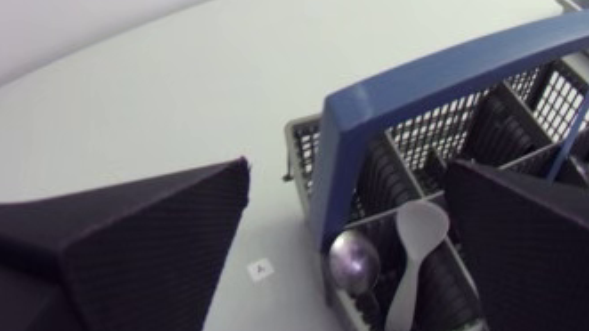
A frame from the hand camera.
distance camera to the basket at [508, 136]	26 cm
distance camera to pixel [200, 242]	8 cm
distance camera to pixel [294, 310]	29 cm
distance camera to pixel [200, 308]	9 cm
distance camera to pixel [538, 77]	28 cm
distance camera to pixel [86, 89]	44 cm
